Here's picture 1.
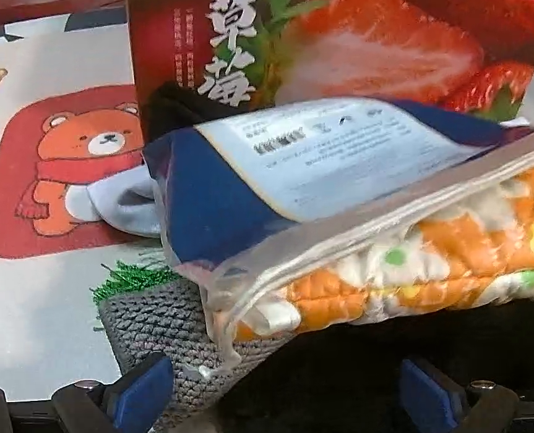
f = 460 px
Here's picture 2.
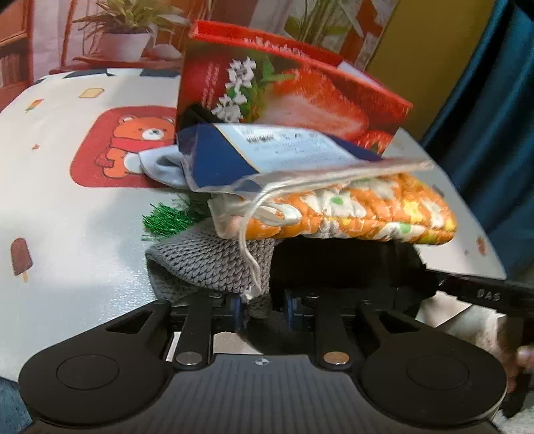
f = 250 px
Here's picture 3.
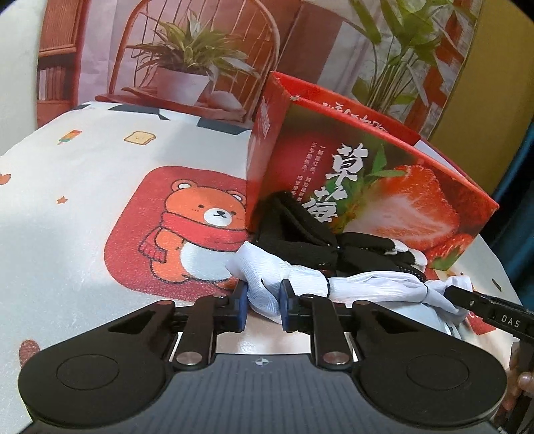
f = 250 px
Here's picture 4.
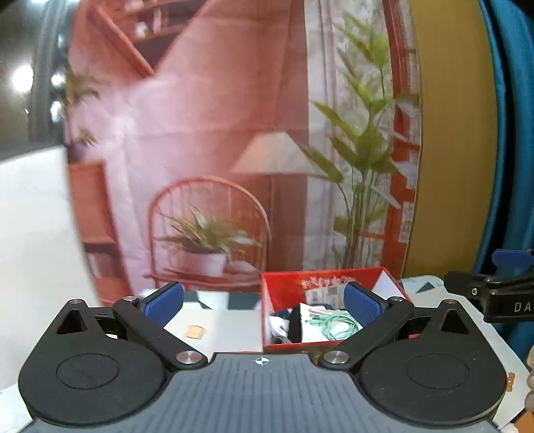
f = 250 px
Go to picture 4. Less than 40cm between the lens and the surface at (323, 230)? no
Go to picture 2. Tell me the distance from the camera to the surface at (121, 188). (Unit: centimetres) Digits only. 19.9
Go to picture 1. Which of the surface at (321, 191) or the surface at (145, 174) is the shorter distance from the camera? surface at (321, 191)
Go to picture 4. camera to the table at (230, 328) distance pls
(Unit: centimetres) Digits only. 54.6
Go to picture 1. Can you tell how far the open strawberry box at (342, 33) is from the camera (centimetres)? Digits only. 25.6
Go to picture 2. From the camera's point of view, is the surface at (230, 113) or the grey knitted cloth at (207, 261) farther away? surface at (230, 113)
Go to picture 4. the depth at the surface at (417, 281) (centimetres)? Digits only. 71.3
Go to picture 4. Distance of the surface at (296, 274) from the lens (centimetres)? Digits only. 54.1
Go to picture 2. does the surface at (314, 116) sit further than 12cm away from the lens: yes
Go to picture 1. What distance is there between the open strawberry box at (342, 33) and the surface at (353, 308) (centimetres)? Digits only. 18.7
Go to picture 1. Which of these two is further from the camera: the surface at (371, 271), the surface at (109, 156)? surface at (109, 156)
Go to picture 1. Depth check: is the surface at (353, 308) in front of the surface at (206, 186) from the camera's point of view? yes
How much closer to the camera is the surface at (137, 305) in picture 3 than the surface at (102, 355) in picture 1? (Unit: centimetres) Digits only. 5.8
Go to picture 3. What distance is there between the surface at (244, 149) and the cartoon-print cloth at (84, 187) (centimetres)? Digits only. 23.6
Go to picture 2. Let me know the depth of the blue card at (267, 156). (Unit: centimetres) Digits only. 15.4
